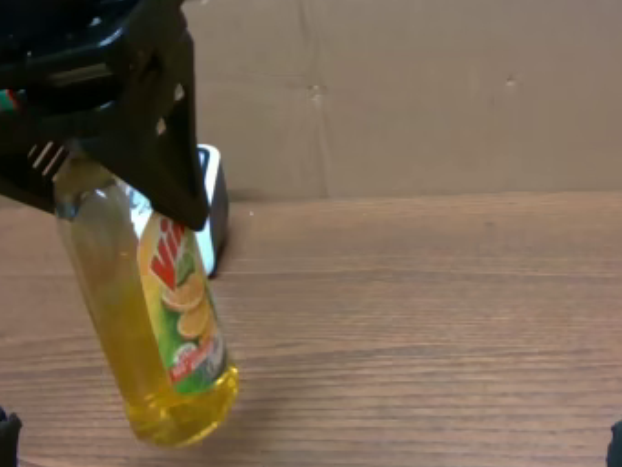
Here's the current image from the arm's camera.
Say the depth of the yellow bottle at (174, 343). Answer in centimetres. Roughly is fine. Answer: The depth is 25 cm.
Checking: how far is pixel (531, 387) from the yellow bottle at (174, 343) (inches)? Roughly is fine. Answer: Around 9 in.
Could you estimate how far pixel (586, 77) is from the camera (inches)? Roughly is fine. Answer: The camera is 21 in from pixel (586, 77).
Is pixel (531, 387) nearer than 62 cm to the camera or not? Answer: Yes
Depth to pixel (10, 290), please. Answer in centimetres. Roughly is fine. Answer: Pixel (10, 290) sits about 57 cm away.
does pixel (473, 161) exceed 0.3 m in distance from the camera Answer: Yes
